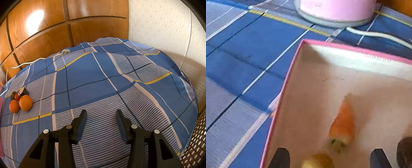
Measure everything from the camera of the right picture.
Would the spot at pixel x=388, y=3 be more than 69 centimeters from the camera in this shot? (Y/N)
N
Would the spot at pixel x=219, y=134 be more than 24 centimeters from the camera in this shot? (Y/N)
N
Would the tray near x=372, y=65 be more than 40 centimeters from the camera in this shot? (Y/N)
N
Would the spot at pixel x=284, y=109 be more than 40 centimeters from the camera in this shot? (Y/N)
N
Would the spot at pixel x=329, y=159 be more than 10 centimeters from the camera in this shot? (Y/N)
Y
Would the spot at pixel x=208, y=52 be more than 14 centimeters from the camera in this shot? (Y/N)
Y
